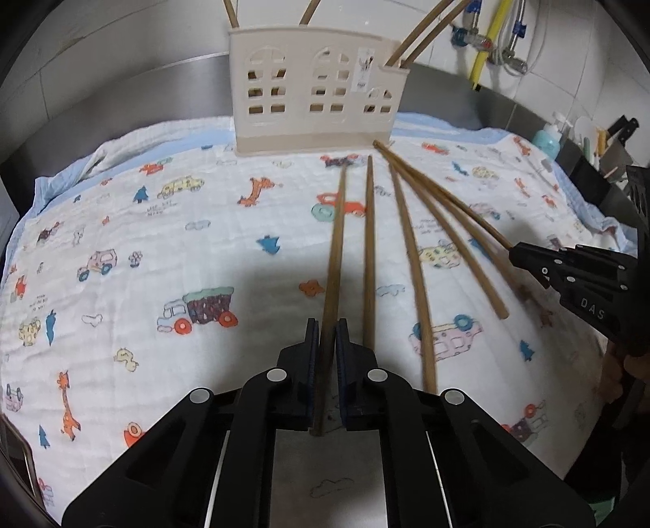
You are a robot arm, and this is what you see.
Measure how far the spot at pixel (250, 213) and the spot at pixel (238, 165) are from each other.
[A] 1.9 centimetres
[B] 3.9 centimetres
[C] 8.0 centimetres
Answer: [C] 8.0 centimetres
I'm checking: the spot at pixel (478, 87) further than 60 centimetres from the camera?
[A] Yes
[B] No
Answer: [B] No
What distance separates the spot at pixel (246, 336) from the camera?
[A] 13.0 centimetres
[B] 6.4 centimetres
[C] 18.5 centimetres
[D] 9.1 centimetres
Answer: [A] 13.0 centimetres
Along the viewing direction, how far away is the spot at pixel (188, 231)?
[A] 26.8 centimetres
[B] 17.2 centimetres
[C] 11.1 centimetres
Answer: [B] 17.2 centimetres
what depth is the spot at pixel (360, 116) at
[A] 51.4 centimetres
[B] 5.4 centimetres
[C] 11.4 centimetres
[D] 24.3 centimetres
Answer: [D] 24.3 centimetres
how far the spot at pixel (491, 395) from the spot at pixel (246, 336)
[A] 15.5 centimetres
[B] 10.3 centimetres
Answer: [A] 15.5 centimetres
